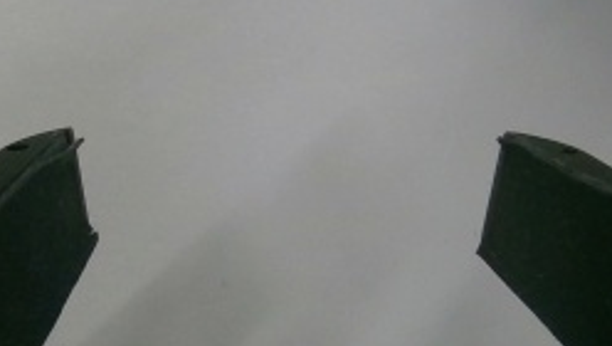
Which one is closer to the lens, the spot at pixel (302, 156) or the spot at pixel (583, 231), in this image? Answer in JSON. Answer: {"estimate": "spot at pixel (583, 231)"}
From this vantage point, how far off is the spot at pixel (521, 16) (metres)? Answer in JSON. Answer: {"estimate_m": 0.217}
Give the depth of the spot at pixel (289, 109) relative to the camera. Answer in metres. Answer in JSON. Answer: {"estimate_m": 0.173}
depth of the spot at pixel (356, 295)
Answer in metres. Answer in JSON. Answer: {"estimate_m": 0.150}
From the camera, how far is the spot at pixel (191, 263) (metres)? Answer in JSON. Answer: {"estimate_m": 0.143}
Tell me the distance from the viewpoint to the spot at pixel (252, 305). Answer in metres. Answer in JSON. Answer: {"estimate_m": 0.141}
